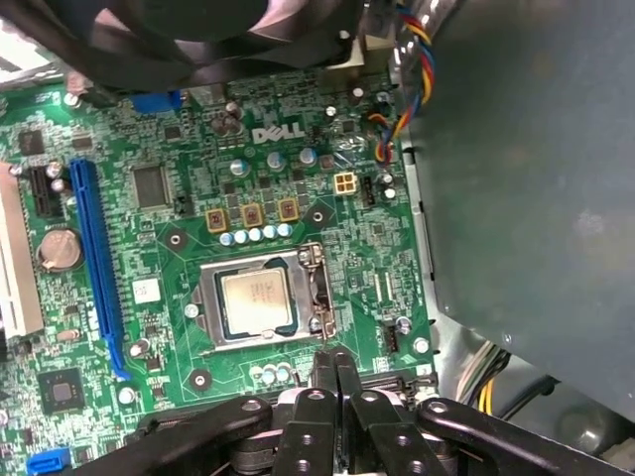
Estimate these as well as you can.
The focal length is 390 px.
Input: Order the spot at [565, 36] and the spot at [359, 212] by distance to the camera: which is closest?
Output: the spot at [565, 36]
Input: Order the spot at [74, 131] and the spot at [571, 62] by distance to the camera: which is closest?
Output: the spot at [571, 62]
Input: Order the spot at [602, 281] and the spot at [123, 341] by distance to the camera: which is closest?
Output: the spot at [602, 281]
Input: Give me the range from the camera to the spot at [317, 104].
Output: 205 millimeters
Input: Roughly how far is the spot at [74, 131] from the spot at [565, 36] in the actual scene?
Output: 214 millimeters
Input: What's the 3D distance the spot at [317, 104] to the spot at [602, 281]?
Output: 156 millimeters
